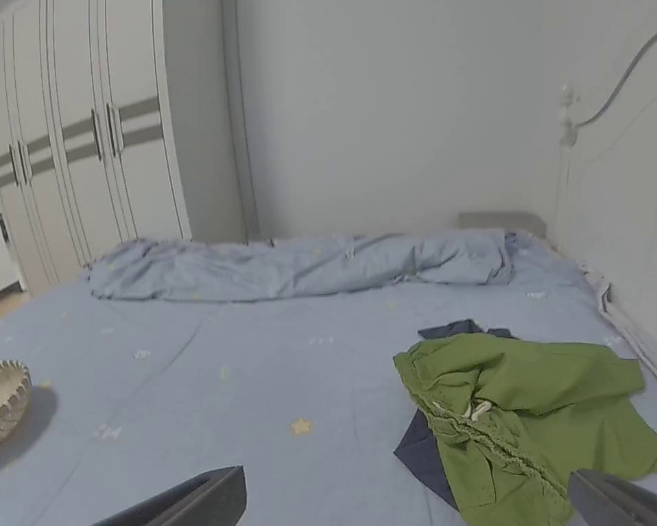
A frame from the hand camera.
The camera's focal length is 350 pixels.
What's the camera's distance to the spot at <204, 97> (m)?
1.65

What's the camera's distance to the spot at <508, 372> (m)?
0.41

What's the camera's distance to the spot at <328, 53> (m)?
1.67

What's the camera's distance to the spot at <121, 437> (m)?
0.50

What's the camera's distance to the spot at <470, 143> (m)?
1.63

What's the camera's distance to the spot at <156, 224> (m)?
1.63

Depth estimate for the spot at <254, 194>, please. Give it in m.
2.00

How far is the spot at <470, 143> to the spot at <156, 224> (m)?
1.54

